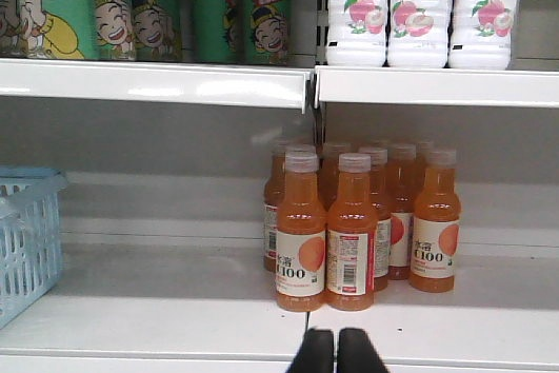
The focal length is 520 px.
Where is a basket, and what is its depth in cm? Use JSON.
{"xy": [32, 257], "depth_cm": 63.6}
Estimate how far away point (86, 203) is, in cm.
86.5
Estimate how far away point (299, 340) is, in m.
0.59
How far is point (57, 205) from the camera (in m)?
0.69
